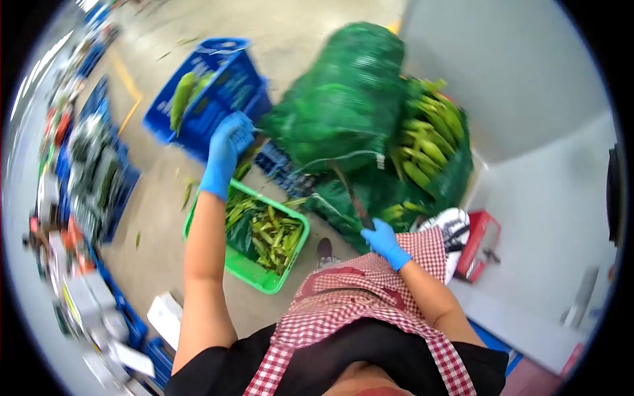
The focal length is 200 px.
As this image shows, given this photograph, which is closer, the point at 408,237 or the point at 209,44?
the point at 408,237

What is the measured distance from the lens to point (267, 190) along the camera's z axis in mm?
1429

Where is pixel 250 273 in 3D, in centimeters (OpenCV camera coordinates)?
(-35.5, 43.9, 106.1)

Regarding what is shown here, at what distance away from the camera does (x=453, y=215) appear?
47.8 cm

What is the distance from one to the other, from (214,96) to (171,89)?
1.406 feet

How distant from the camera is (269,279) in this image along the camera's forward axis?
110.3 centimetres

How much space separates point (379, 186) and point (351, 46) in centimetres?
64.5

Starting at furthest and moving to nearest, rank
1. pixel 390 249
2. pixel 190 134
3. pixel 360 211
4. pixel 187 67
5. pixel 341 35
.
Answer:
pixel 187 67 > pixel 190 134 > pixel 341 35 > pixel 360 211 > pixel 390 249

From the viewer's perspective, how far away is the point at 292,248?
1.184 m

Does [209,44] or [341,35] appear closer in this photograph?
[341,35]

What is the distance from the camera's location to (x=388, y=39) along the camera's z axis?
607 mm

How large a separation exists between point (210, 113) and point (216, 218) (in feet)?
2.662

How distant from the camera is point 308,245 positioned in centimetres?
134.4

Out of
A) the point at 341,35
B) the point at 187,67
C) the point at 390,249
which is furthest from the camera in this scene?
the point at 187,67

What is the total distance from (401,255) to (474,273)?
78.4 centimetres

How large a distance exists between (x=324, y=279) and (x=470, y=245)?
0.799 m

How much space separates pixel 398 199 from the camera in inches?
36.15

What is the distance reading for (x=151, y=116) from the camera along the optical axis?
888mm

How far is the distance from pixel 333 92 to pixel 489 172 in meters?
1.788

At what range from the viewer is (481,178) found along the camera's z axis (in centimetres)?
122.8

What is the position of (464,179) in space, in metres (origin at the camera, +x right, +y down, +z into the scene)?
(0.827, -0.091, 0.879)

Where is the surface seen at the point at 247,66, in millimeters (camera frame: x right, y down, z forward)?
(-364, -720, 921)
